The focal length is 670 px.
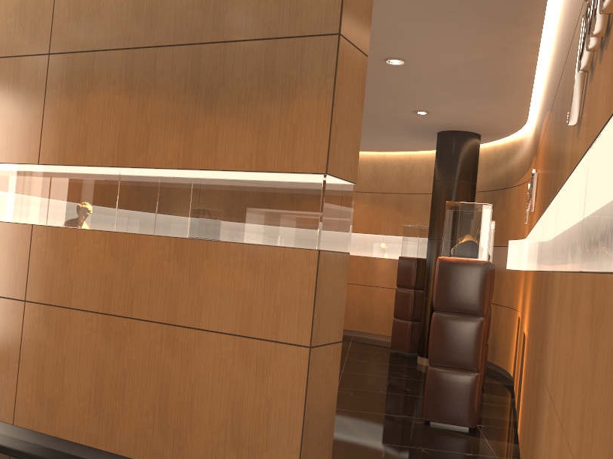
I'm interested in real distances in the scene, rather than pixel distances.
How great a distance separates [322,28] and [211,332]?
179cm

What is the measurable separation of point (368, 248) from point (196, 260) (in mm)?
8185

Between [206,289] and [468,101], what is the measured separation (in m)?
4.83

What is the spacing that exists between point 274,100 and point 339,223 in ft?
2.53

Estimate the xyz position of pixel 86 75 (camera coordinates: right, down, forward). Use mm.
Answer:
(-1419, -996, 4359)

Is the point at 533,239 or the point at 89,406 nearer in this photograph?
the point at 89,406

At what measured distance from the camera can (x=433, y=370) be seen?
19.2 feet

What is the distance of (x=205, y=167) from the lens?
388 centimetres

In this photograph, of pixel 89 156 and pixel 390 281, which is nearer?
pixel 89 156

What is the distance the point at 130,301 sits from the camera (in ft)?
13.3

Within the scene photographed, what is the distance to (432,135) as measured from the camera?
32.1 feet

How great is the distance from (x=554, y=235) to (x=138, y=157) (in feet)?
8.06

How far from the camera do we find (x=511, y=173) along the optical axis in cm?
932

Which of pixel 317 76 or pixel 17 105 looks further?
pixel 17 105

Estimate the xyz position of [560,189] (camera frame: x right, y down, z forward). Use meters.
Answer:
(1.24, -0.20, 3.23)

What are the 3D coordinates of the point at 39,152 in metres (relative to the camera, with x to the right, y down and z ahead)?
(-1.79, -0.51, 4.51)

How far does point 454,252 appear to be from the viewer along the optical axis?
19.3ft

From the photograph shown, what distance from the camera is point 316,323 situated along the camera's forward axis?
3525 mm

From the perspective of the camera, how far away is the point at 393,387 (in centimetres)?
745

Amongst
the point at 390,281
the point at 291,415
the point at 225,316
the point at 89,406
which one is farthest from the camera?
the point at 390,281

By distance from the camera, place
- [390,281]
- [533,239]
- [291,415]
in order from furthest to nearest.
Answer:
[390,281] → [533,239] → [291,415]

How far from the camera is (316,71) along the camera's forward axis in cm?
359

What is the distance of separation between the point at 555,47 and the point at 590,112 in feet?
10.0
